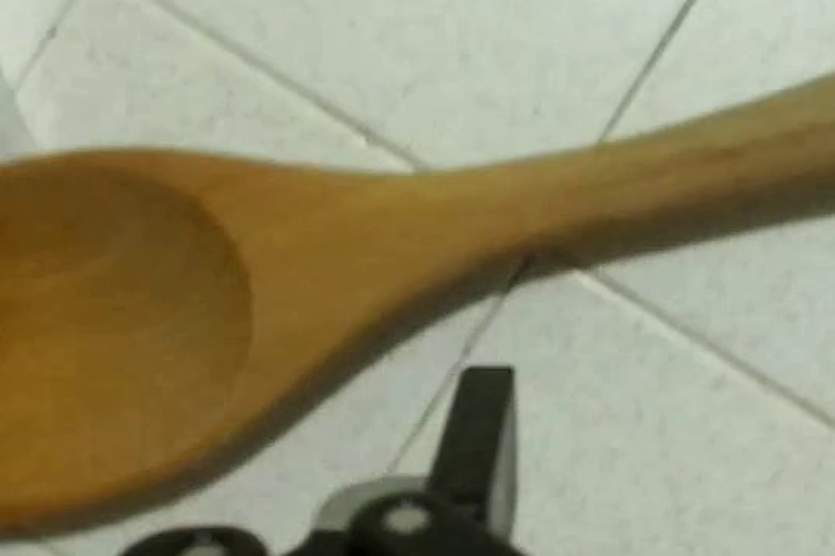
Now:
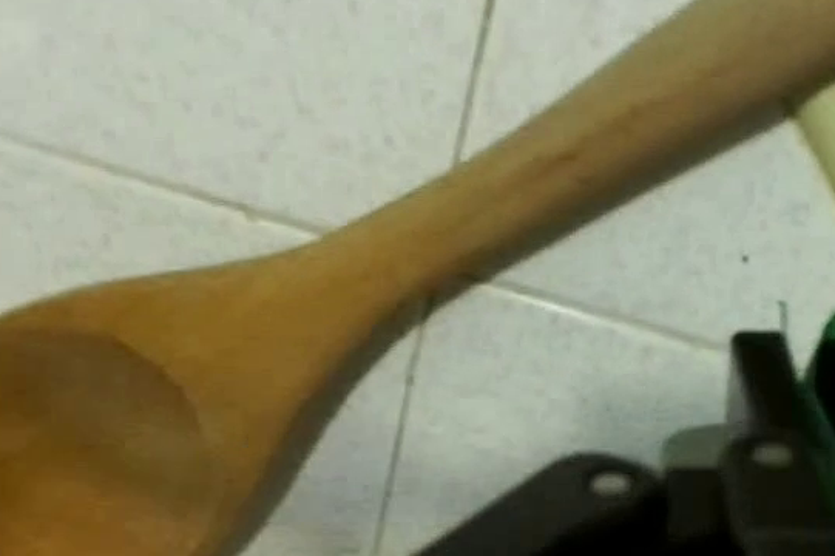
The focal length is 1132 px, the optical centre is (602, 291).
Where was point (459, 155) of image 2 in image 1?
[604, 138]
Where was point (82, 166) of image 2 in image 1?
[218, 45]
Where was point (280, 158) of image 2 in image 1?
[423, 96]
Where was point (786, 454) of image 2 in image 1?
on the gripper
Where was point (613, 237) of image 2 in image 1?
[722, 263]
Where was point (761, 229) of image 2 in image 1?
out of view
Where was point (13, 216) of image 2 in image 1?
[120, 73]
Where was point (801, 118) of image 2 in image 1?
out of view
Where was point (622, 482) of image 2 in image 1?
on the gripper
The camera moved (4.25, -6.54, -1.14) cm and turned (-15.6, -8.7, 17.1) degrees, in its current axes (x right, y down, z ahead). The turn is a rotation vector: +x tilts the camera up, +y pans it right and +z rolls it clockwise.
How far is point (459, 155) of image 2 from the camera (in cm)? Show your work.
Same point in image 1: (604, 138)
Lens distortion: small
Without the rotation = (604, 138) rotated by (15.6, 8.7, -17.1) degrees = (685, -215)
Parallax in y = -215 - 155 = -370 px
Pixels from centre = -215 - 291 = -506 px
Depth = (focal length · move down - pixels from centre · move ahead) / parallax = (1132 · (-6.54) - (-506) · (-1.14)) / (-370) = (-7403.28 - 576.84) / (-370) = -7980.12 / (-370) = 21.6 cm
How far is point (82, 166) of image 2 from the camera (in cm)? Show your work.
Same point in image 1: (218, 45)
Lens distortion: small
Without the rotation = (218, 45) rotated by (15.6, 8.7, -17.1) degrees = (272, -173)
Parallax in y = -173 - 166 = -339 px
Pixels from centre = -173 - 291 = -464 px
Depth = (focal length · move down - pixels from centre · move ahead) / parallax = (1132 · (-6.54) - (-464) · (-1.14)) / (-339) = (-7403.28 - 528.96) / (-339) = -7932.24 / (-339) = 23.4 cm
